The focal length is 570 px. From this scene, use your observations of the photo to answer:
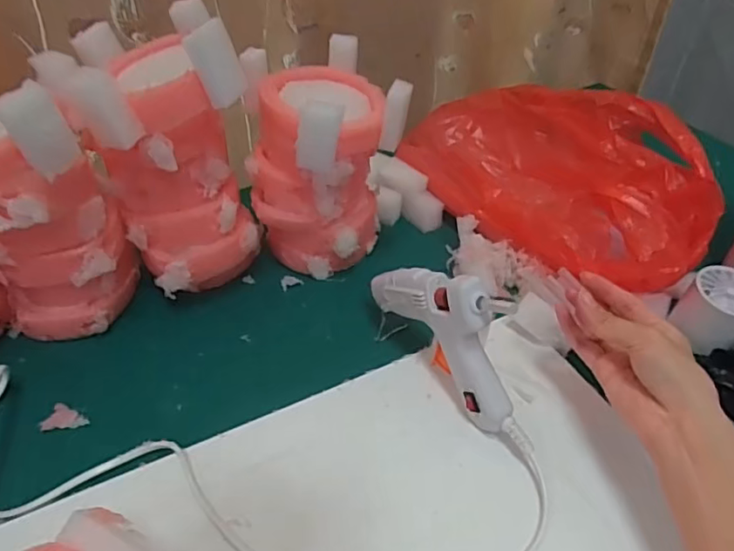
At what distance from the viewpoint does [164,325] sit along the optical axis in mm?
479

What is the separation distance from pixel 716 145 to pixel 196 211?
0.625 metres

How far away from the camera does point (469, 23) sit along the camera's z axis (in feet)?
2.507

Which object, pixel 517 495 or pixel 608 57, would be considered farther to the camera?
pixel 608 57

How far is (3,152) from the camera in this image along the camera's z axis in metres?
0.356

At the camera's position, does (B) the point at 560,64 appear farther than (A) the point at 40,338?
Yes

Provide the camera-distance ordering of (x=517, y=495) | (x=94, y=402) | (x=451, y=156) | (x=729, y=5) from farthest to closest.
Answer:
1. (x=729, y=5)
2. (x=451, y=156)
3. (x=94, y=402)
4. (x=517, y=495)

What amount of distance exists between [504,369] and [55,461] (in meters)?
0.331

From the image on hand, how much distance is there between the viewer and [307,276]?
530mm

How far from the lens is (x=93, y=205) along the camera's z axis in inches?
17.01

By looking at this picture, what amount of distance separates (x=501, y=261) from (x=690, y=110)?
0.861 m

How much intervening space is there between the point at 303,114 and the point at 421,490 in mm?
266

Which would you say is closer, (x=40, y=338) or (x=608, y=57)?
(x=40, y=338)

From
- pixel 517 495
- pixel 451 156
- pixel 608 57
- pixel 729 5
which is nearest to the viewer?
pixel 517 495

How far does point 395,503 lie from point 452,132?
396mm

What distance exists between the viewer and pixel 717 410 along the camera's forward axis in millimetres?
311

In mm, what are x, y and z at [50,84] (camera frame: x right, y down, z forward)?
(-225, -136, 406)

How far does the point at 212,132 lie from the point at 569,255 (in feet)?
0.981

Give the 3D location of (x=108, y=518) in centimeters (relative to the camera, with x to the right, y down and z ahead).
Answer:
(-12.4, 11.7, 27.5)

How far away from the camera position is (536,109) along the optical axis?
1.842 ft

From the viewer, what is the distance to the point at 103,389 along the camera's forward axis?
438mm

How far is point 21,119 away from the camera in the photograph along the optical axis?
1.128ft

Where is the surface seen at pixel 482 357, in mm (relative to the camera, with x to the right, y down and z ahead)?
(78, 55, 388)
